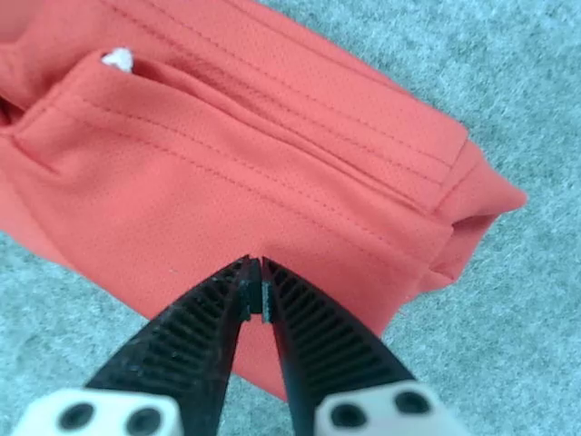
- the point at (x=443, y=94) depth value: 5.9 inches
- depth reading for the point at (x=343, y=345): 3.7 inches
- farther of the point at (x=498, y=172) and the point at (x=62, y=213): the point at (x=498, y=172)
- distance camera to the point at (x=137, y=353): 3.5 inches
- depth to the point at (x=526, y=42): 5.8 inches
